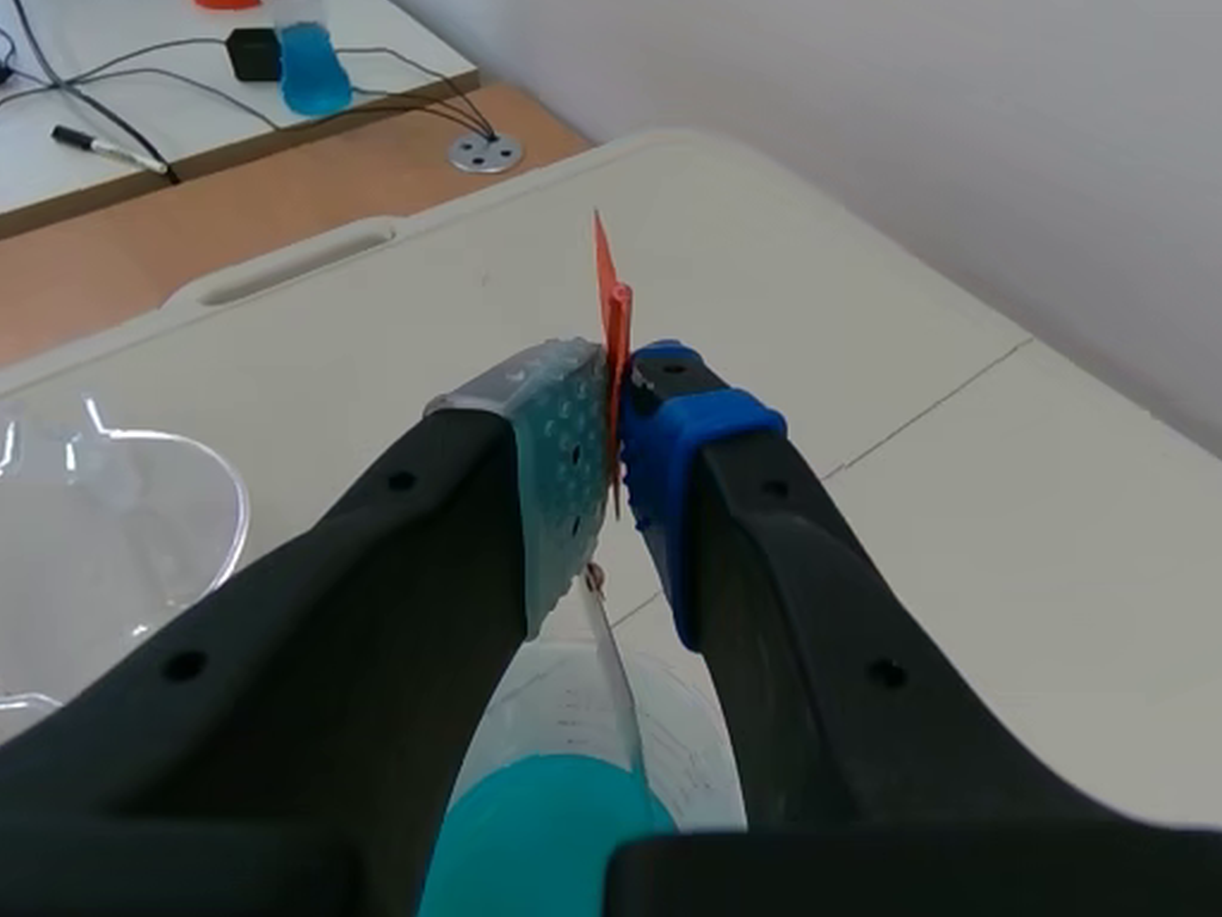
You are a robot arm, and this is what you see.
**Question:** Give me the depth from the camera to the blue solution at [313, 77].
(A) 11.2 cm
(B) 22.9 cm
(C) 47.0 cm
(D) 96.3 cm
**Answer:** D

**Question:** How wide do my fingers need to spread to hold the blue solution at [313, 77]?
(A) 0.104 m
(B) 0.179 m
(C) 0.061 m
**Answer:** C

